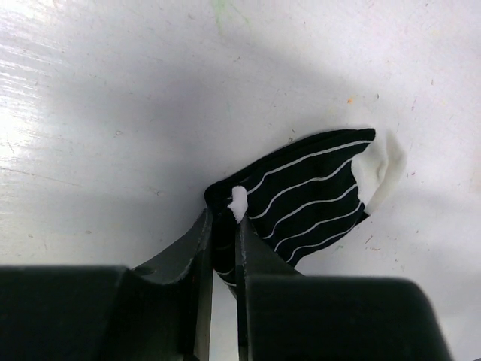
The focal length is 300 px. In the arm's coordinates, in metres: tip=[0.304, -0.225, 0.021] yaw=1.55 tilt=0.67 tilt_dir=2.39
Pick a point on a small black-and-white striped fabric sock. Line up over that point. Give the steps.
Small black-and-white striped fabric sock: pixel (303, 198)
Where the gripper would land: (227, 217)
Error right in the picture: about 0.050 m
Error up in the picture: about -0.002 m
Picture right, in the arm's axes = (cos(yaw), sin(yaw)) = (cos(1.55), sin(1.55)) = (0.021, 1.000)
Picture up, in the arm's axes = (-sin(yaw), cos(yaw)) = (-1.000, 0.021)
Move = error right * picture right + error up * picture up = 0.050 * (0.021, 1.000) + (-0.002) * (-1.000, 0.021) = (0.003, 0.050) m
Goal = tip + move = (0.304, -0.225) + (0.003, 0.050) = (0.307, -0.175) m
Length of the move = sqrt(0.003^2 + 0.050^2) = 0.050 m
Lined up to begin with (within 0.02 m)? 0.050 >= 0.02, so no
